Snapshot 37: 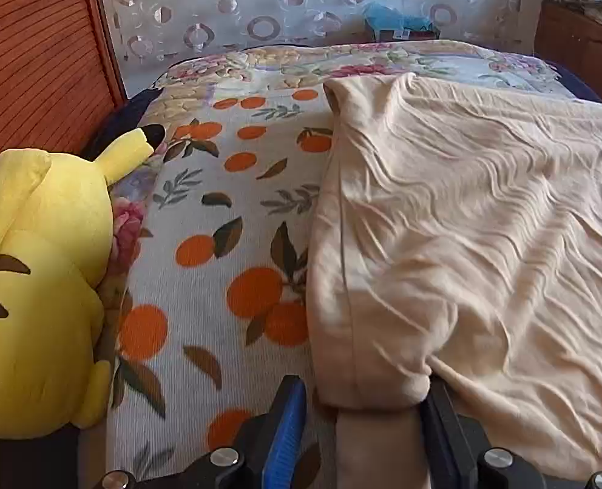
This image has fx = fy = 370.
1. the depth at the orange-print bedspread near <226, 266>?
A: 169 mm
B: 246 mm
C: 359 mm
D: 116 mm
A
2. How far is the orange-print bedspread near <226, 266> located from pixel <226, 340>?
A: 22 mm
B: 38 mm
B
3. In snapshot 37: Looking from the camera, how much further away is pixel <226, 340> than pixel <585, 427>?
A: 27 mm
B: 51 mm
B
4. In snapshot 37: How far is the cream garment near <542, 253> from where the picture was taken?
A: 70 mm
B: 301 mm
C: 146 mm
C
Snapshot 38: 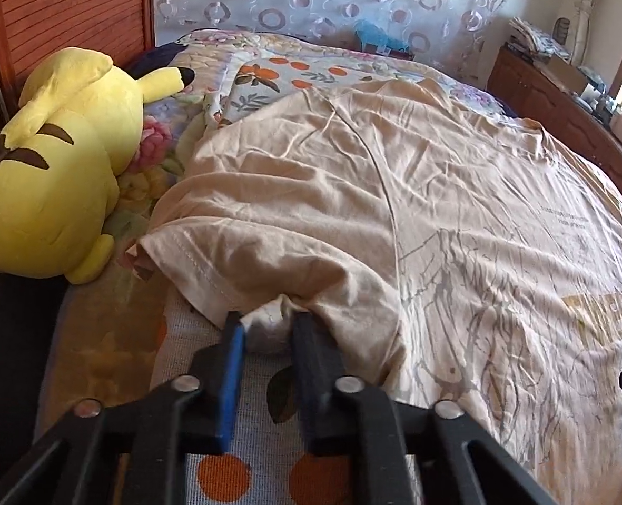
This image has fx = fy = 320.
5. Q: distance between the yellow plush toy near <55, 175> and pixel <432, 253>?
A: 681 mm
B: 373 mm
B
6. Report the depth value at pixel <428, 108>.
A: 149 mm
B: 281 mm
B
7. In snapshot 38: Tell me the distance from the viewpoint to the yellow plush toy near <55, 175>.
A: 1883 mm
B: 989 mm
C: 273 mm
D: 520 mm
C
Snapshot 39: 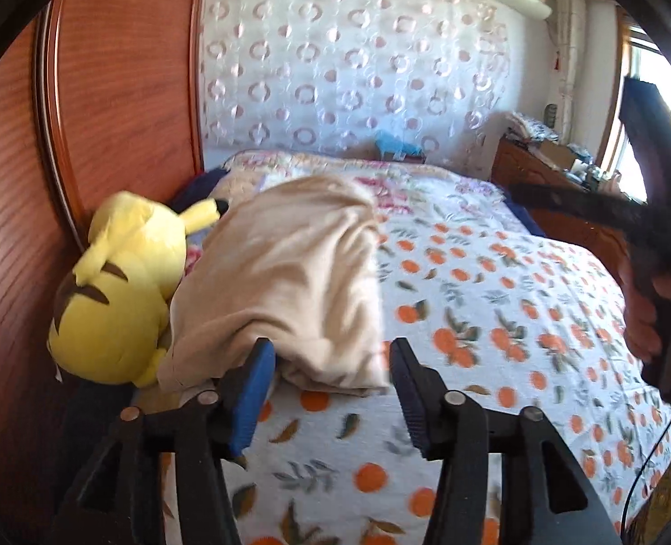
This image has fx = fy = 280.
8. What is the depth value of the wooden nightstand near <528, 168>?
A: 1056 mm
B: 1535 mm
B
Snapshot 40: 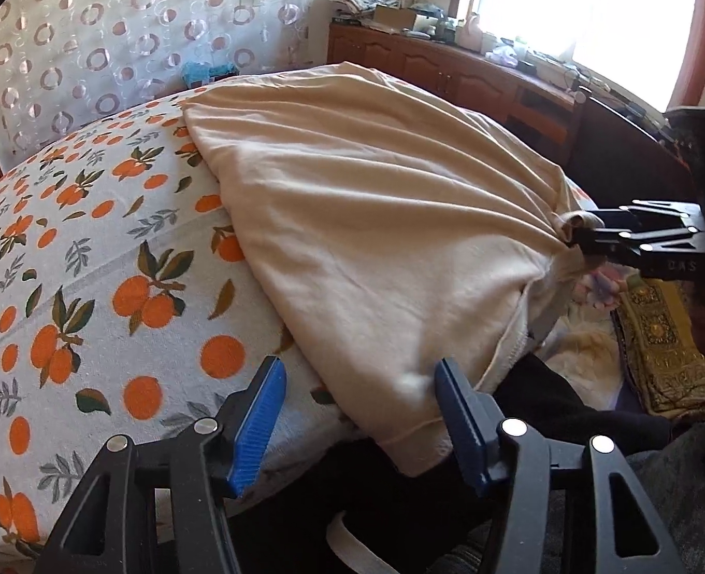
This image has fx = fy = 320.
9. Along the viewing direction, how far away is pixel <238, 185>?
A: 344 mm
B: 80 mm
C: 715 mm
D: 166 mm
D
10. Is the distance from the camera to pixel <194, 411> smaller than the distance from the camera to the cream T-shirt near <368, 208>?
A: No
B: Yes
B
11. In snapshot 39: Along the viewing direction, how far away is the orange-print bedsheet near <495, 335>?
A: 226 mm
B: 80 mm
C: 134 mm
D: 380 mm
A
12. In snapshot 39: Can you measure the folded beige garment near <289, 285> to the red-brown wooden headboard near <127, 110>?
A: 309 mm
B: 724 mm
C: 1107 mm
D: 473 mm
B
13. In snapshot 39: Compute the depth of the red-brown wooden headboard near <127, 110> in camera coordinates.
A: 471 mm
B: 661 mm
A
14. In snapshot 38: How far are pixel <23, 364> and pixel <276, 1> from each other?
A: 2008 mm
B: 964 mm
A
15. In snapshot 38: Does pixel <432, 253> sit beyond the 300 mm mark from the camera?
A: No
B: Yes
A
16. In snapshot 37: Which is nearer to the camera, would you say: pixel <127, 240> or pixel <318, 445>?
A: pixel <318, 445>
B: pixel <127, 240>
A
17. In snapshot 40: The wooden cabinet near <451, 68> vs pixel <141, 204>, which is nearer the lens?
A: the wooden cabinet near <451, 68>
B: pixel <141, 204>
B
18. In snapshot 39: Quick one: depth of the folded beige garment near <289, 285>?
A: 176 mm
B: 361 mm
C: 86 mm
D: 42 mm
A
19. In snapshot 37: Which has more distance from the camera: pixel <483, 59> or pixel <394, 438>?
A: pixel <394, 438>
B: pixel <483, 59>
B
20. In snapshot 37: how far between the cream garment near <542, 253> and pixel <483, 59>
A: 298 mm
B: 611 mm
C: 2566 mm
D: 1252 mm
D
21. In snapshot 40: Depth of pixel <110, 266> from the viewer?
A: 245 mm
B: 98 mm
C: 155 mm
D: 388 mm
C
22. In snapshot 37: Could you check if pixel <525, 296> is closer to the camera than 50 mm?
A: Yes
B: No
B
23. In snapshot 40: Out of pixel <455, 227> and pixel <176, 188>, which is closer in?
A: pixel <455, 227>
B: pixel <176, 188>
A
